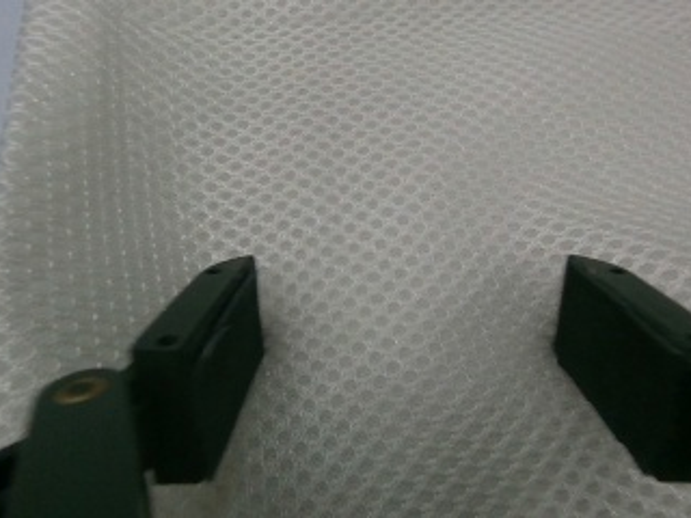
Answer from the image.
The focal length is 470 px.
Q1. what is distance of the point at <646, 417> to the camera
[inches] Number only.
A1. 3

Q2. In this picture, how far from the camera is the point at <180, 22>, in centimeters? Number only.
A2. 16

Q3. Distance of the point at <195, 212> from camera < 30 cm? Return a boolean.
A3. true

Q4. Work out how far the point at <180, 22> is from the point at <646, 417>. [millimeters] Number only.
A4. 170

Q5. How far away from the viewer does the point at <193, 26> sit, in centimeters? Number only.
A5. 16

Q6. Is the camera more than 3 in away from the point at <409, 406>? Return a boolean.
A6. true

